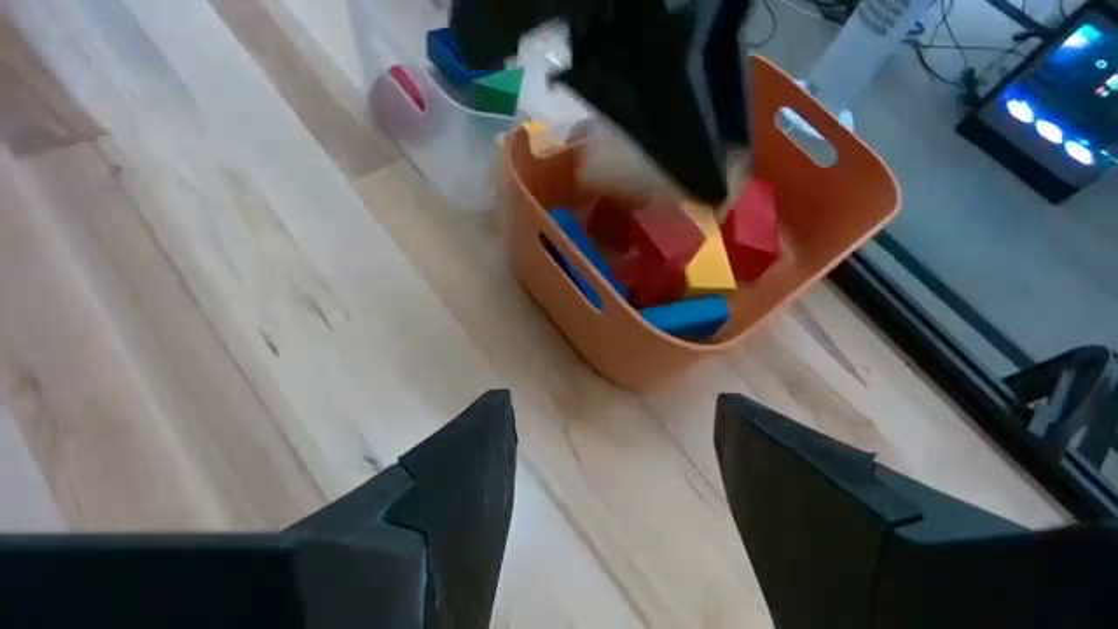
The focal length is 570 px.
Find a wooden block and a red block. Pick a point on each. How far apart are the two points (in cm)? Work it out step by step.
Wooden block: pixel (708, 269), depth ≈ 29.2 cm
Red block: pixel (752, 229), depth ≈ 33.3 cm
Difference across the image ≈ 4.5 cm
Depth difference = 33.3 - 29.2 = 4.1 cm
Total distance = sqrt(difference across the image^2 + depth difference^2) = sqrt(4.5^2 + 4.1^2) = 6.1 cm
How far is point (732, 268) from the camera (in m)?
0.340
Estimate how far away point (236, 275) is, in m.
0.279
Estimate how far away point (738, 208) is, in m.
0.337
